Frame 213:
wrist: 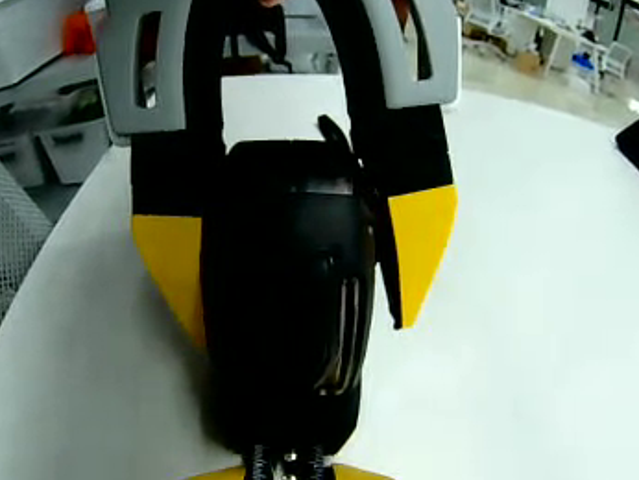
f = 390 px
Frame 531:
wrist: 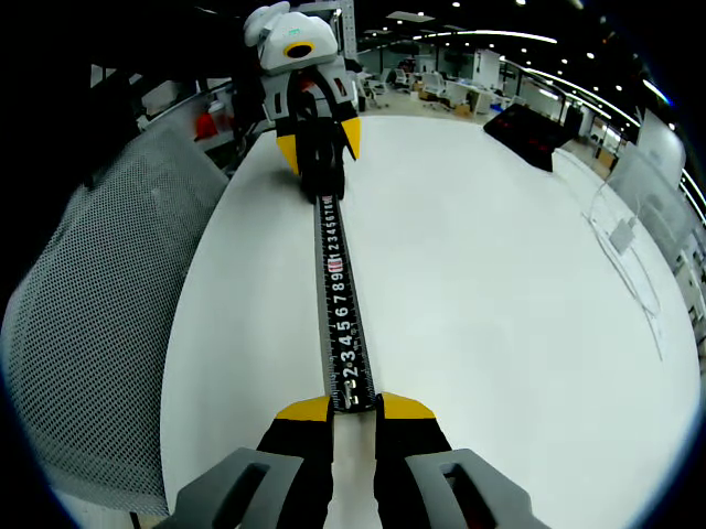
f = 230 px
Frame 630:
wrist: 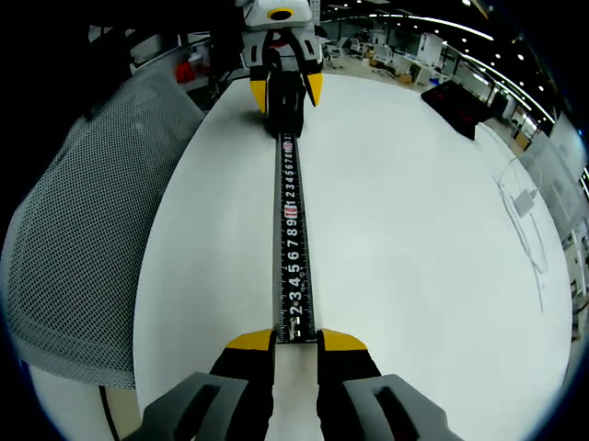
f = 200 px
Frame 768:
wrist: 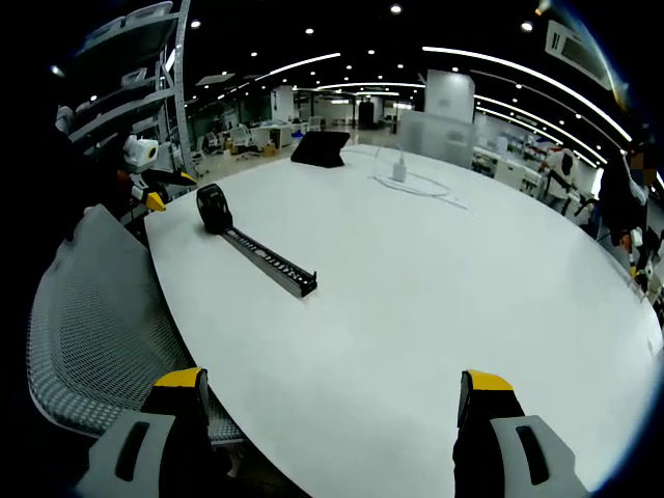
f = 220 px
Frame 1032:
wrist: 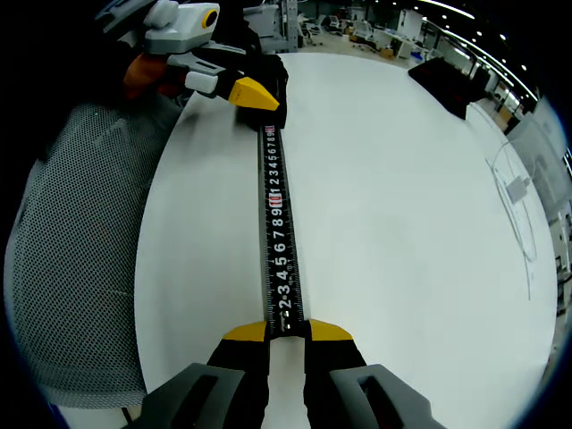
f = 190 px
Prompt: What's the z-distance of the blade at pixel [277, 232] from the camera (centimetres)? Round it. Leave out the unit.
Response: 13

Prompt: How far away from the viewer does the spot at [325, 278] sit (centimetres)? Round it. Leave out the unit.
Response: 14

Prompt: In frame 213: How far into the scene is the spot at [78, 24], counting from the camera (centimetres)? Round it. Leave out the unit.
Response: 89

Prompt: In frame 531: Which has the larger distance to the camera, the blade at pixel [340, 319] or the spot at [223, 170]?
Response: spot at [223, 170]

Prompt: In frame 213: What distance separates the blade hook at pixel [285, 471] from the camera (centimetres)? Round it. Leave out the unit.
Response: 11

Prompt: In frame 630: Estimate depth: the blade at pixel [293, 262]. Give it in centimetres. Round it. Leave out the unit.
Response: 15

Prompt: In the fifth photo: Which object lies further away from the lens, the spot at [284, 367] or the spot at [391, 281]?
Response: spot at [391, 281]

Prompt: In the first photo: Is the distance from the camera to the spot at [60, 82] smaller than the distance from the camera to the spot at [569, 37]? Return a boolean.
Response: True

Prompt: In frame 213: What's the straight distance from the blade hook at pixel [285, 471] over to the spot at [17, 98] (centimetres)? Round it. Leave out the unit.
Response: 121

